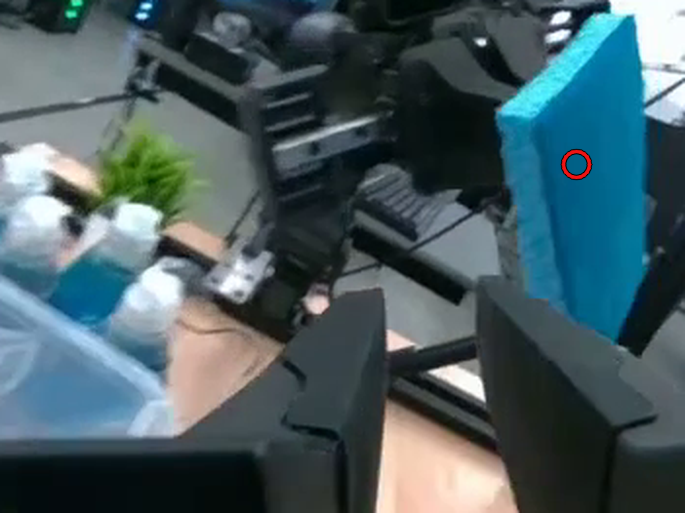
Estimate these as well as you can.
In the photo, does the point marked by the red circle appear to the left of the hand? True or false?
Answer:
false
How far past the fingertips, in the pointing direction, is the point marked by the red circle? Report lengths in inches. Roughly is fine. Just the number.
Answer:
3
